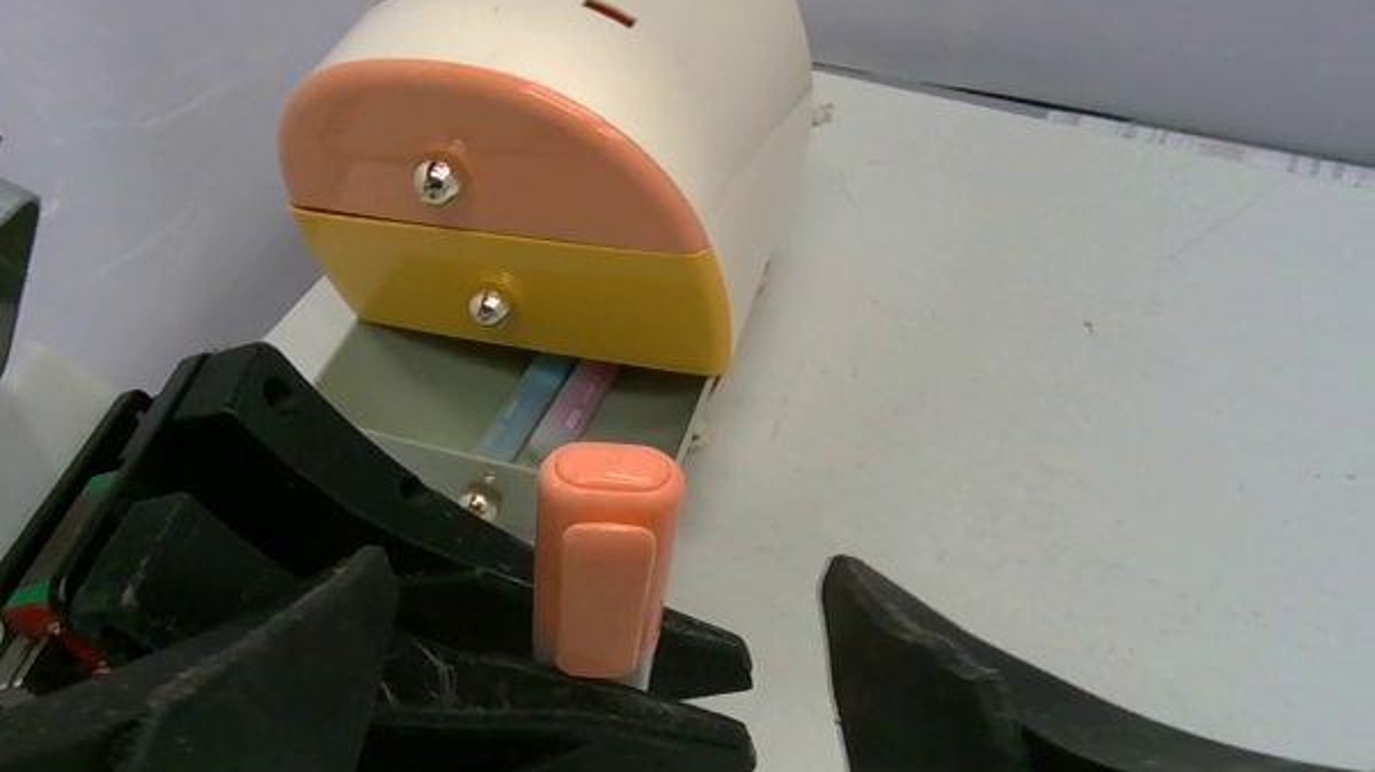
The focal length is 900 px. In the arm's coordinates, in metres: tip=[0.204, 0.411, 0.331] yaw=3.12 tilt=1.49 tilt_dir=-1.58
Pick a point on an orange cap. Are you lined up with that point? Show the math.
Orange cap: pixel (608, 498)
Spot straight below the gripper: (604, 578)
Error right in the image ~ 0.004 m
Error up in the image ~ 0.006 m
Image right, in the arm's axes = (cos(yaw), sin(yaw)) = (cos(3.12), sin(3.12)) = (-1.000, 0.022)
Image up, in the arm's axes = (-sin(yaw), cos(yaw)) = (-0.022, -1.000)
Move = error right * image right + error up * image up = 0.004 * (-1.000, 0.022) + 0.006 * (-0.022, -1.000) = (-0.004, -0.006) m
Goal = tip + move = (0.204, 0.411) + (-0.004, -0.006) = (0.200, 0.405) m
Length of the move = sqrt((-0.004)**2 + (-0.006)**2) = 0.007 m
Lined up (within 0.02 m)? 0.007 < 0.02, so yes
